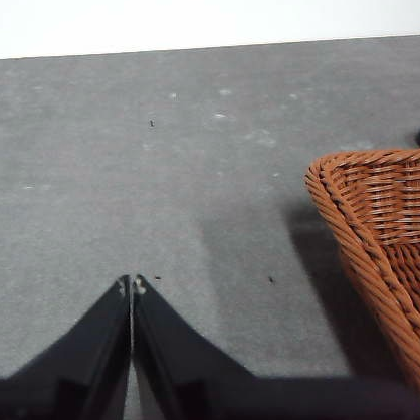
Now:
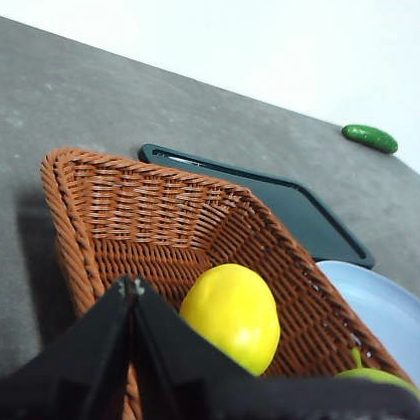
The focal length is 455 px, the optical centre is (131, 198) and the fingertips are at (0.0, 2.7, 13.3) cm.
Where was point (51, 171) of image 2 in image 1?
[318, 181]
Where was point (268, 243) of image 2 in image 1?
out of view
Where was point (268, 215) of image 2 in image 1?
out of view
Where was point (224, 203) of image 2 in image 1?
out of view
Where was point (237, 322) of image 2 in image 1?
out of view
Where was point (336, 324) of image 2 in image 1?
out of view
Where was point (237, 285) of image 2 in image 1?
out of view
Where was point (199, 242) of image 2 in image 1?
out of view
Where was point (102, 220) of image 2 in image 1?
[390, 224]
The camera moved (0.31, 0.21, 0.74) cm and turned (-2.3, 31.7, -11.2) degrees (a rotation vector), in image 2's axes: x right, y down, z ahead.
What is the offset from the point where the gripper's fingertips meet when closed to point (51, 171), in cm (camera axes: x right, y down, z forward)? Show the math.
Match in image 1: (318, 181)
Lens distortion: small
Corrected for the turn = (318, 181) rotated by (2.3, -31.7, 11.2) degrees = (59, 174)
Disparity in x = 59 - 51 = 8 px, too small to triangulate
Depth ≈ 28.1 cm
Right of the camera = (x - centre x) × depth / focal length = (51 - 131) × 28.1 / 455 = -4.9 cm
Down from the camera = (y - centre y) × depth / focal length = (171 - 198) × 28.1 / 455 = -1.7 cm
Offset = (right, down, depth) - fingertips = (-4.9, -1.7, 28.1) - (0.0, 2.7, 13.3) = (-4.9, -4.4, 14.8) cm
Between the fingers? no
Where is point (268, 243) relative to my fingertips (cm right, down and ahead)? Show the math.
Match in image 1: out of view, so can't triangulate
Depth ≈ 35.6 cm
Right of the camera = (x - centre x) × depth / focal length = (268 - 131) × 35.6 / 455 = 10.7 cm
Down from the camera = (y - centre y) × depth / focal length = (243 - 198) × 35.6 / 455 = 3.5 cm
Offset = (right, down, depth) - fingertips = (10.7, 3.5, 35.6) - (0.0, 2.7, 13.3) = (10.7, 0.8, 22.3) cm
Between the fingers? no
